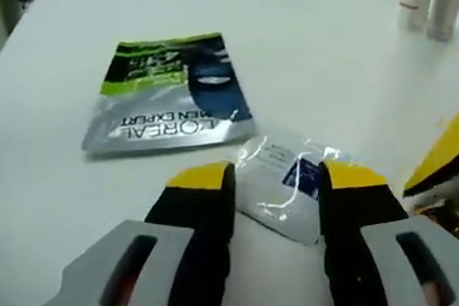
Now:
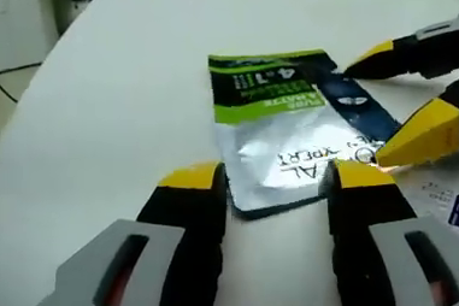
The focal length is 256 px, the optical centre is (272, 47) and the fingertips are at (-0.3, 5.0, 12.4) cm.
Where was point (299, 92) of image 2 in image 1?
[168, 71]
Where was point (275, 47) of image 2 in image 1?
[179, 30]
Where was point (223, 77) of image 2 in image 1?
[121, 61]
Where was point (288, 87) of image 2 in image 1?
[163, 67]
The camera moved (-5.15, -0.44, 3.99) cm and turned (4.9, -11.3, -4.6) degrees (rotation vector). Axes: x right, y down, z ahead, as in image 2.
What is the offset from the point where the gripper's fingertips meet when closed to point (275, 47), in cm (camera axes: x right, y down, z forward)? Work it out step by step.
In image 1: (179, 30)
Lens distortion: too large to triangulate
Depth ≈ 27.3 cm
Right of the camera = (x - centre x) * depth / focal length = (275 - 272) * 27.3 / 256 = 0.3 cm
Down from the camera = (y - centre y) * depth / focal length = (47 - 47) * 27.3 / 256 = 0.0 cm
Offset = (right, down, depth) - fingertips = (0.3, 0.0, 27.3) - (-0.3, 5.0, 12.4) = (0.6, -5.0, 14.9) cm
If I closed now, would that point be between the fingertips? no
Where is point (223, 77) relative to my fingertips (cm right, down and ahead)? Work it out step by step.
In image 1: (121, 61)
Lens distortion: too large to triangulate
Depth ≈ 20.6 cm
Right of the camera = (x - centre x) * depth / focal length = (223 - 272) * 20.6 / 256 = -3.9 cm
Down from the camera = (y - centre y) * depth / focal length = (77 - 47) * 20.6 / 256 = 2.4 cm
Offset = (right, down, depth) - fingertips = (-3.9, 2.4, 20.6) - (-0.3, 5.0, 12.4) = (-3.6, -2.6, 8.2) cm
If I closed now, would that point be between the fingertips? no
